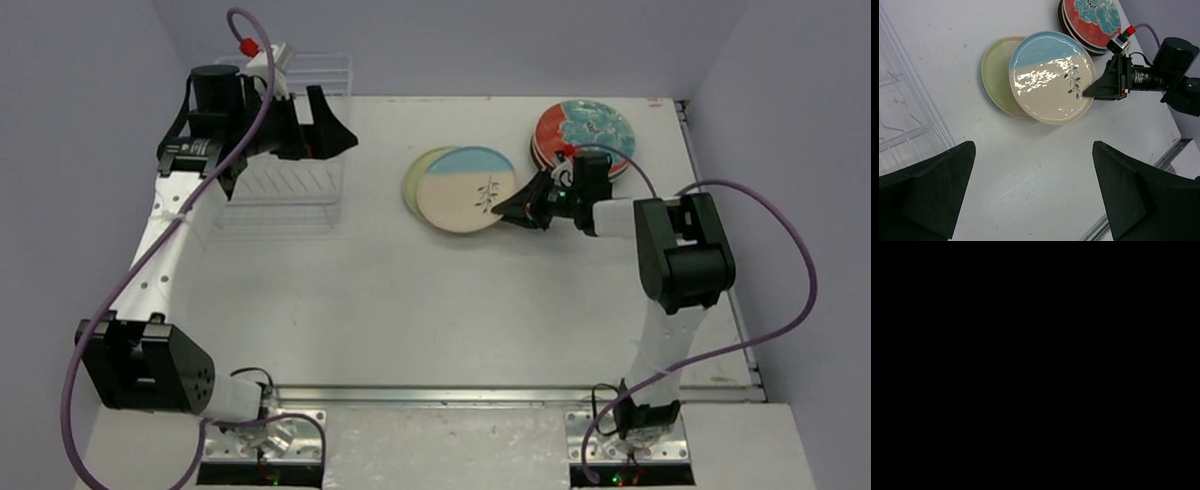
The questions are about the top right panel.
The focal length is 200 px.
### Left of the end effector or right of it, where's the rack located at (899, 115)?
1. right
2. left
2.

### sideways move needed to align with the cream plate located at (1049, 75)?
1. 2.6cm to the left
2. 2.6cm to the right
2.

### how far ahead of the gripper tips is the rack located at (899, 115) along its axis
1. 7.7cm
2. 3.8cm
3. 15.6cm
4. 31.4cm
3.

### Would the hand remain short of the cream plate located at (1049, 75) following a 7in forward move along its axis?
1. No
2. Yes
2.

